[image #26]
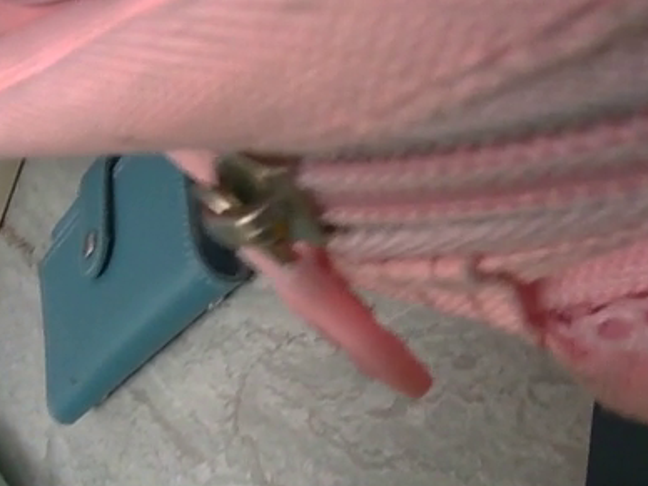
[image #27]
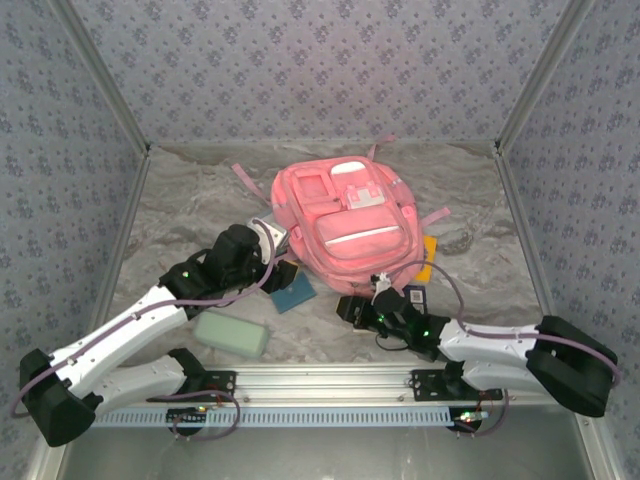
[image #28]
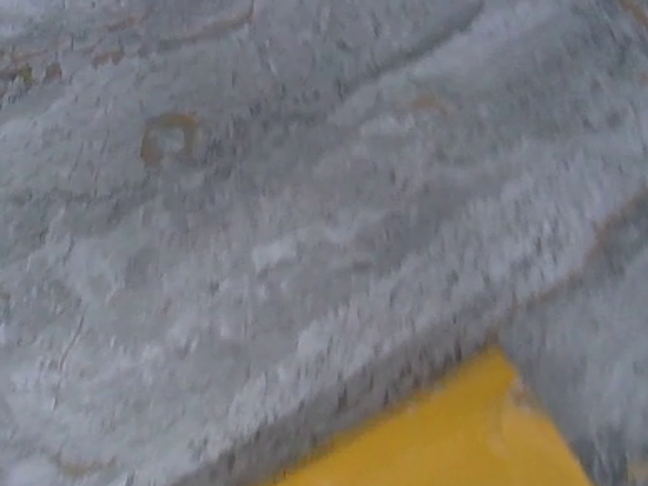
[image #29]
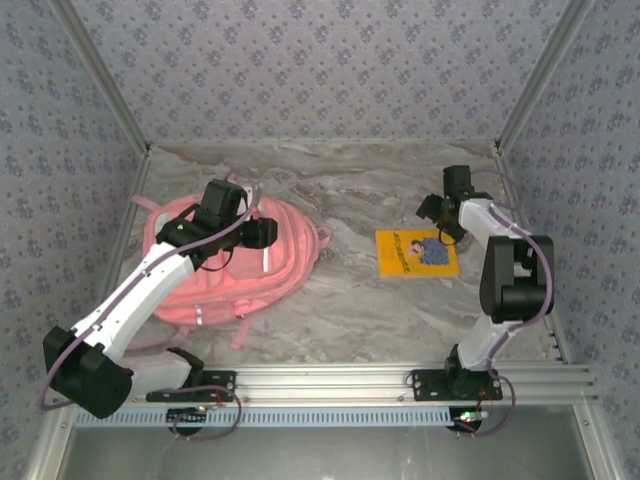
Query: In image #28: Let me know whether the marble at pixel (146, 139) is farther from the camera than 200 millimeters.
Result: no
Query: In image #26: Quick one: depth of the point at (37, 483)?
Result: Around 258 millimeters.
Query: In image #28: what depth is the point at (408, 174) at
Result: Its depth is about 143 millimeters.
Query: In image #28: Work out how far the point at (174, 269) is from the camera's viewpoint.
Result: The depth is 148 millimeters.
